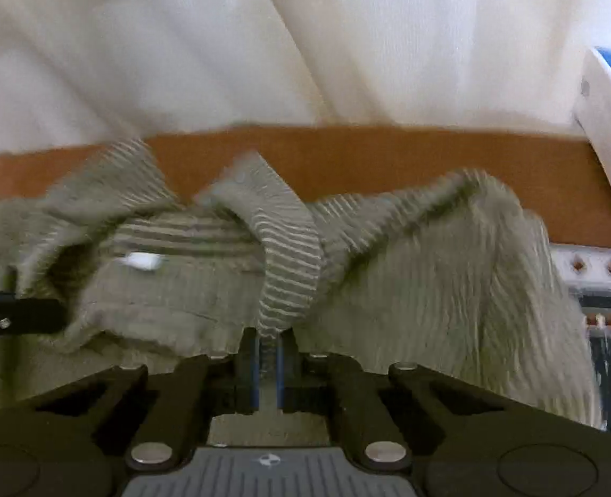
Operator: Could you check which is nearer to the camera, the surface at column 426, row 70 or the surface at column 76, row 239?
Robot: surface at column 76, row 239
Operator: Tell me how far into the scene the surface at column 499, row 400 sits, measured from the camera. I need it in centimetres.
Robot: 7.1
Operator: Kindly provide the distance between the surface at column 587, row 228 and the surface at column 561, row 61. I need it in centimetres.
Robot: 10.4
